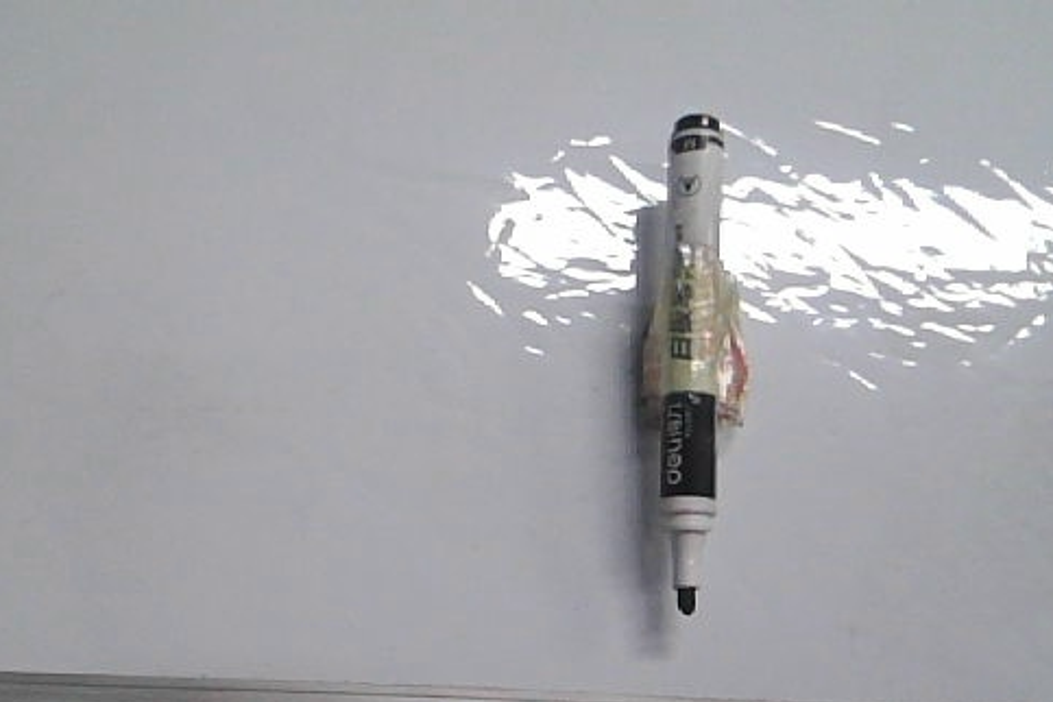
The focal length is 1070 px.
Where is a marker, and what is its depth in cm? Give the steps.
Pixel: (698, 317)
Endpoints: (674, 586), (712, 117)
Apparent span = √((712 - 674)² + (586 - 117)²) = 471 px
True span ≈ 12.9 cm
Distance from the camera = focal length × true span / apparent span = 1070 × 12.9 / 471 = 29.3 cm
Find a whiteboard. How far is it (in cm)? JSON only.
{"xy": [223, 317], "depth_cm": 30.8}
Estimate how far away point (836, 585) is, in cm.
30.3
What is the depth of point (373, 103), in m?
0.333
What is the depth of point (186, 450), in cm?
29.6
